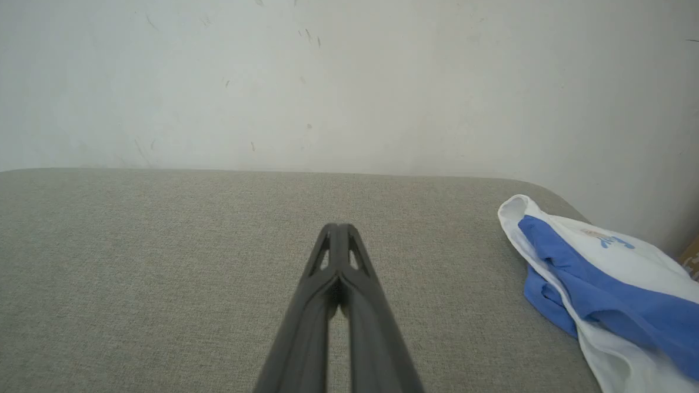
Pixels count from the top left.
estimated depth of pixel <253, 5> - 0.459 m
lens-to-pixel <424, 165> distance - 0.611 m
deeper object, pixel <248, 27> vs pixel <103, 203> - Pixel <248, 27>
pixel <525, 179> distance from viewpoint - 0.620 m
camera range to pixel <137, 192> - 0.398 m
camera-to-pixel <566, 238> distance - 0.269 m
